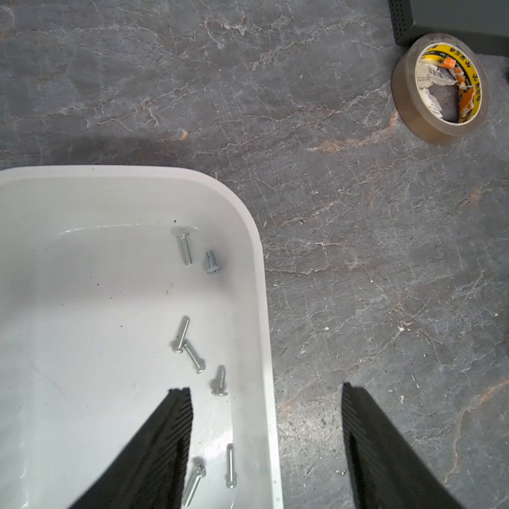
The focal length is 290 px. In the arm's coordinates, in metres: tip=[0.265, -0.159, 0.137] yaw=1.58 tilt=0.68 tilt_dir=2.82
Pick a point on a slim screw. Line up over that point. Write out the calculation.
Slim screw: pixel (220, 392)
Where the gripper would land: (221, 348)
Error right in the picture ≈ -0.001 m
Error up in the picture ≈ -0.028 m
Picture right, in the arm's axes = (cos(yaw), sin(yaw)) = (cos(1.58), sin(1.58)) = (-0.009, 1.000)
Picture up, in the arm's axes = (-sin(yaw), cos(yaw)) = (-1.000, -0.009)
Move = error right · picture right + error up · picture up = -0.001 · (-0.009, 1.000) + (-0.028) · (-1.000, -0.009) = (0.028, -0.001) m
Target = tip + move = (0.265, -0.159) + (0.028, -0.001) = (0.293, -0.160) m
Length of the move = √(0.028² + (-0.001)²) = 0.028 m
Lined up before moving (within 0.02 m)? 0.028 ≥ 0.02, so no
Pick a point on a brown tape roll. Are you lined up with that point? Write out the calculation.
Brown tape roll: pixel (442, 51)
Where the gripper would land: (221, 348)
Error right in the picture ≈ 0.212 m
Error up in the picture ≈ 0.260 m
Picture right, in the arm's axes = (cos(yaw), sin(yaw)) = (cos(1.58), sin(1.58)) = (-0.009, 1.000)
Picture up, in the arm's axes = (-sin(yaw), cos(yaw)) = (-1.000, -0.009)
Move = error right · picture right + error up · picture up = 0.212 · (-0.009, 1.000) + 0.260 · (-1.000, -0.009) = (-0.262, 0.210) m
Target = tip + move = (0.265, -0.159) + (-0.262, 0.210) = (0.003, 0.051) m
Length of the move = √((-0.262)² + 0.210²) = 0.336 m
Lined up (within 0.02 m)? 0.336 ≥ 0.02, so no
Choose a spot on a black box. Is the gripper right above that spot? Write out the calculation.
Black box: pixel (490, 22)
Where the gripper would land: (221, 348)
Error right in the picture ≈ 0.266 m
Error up in the picture ≈ 0.293 m
Picture right, in the arm's axes = (cos(yaw), sin(yaw)) = (cos(1.58), sin(1.58)) = (-0.009, 1.000)
Picture up, in the arm's axes = (-sin(yaw), cos(yaw)) = (-1.000, -0.009)
Move = error right · picture right + error up · picture up = 0.266 · (-0.009, 1.000) + 0.293 · (-1.000, -0.009) = (-0.295, 0.263) m
Target = tip + move = (0.265, -0.159) + (-0.295, 0.263) = (-0.030, 0.104) m
Length of the move = √((-0.295)² + 0.263²) = 0.395 m
Lined up (within 0.02 m)? 0.395 ≥ 0.02, so no
